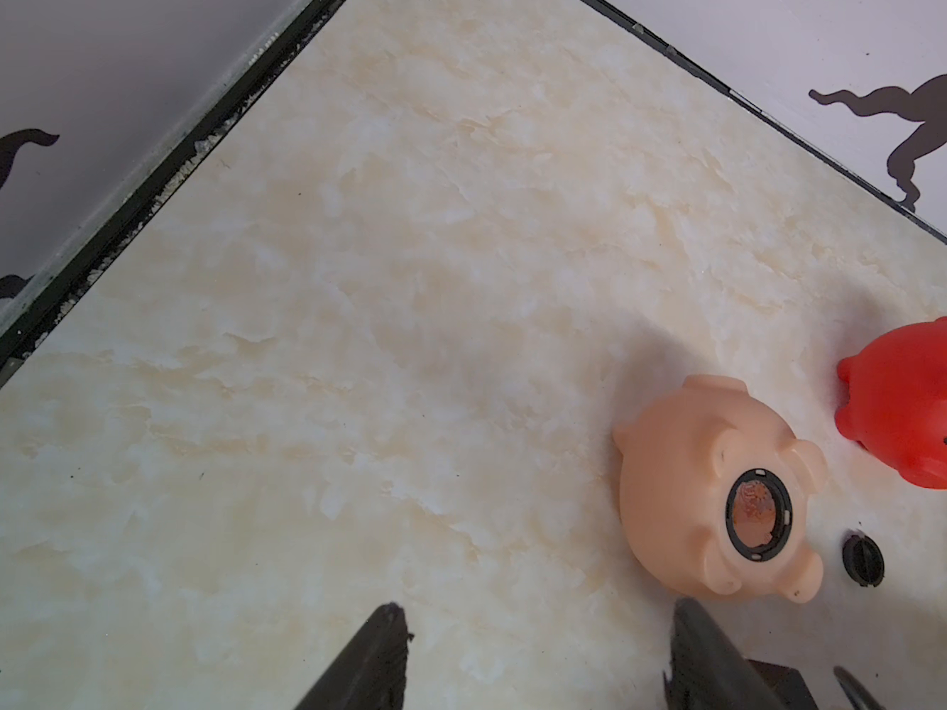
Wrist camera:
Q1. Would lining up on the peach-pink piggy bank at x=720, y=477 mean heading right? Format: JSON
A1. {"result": true}

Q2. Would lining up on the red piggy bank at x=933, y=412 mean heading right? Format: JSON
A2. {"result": true}

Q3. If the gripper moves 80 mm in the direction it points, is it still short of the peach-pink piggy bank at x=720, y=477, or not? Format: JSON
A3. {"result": true}

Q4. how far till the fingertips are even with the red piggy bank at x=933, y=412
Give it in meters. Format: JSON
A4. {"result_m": 0.219}

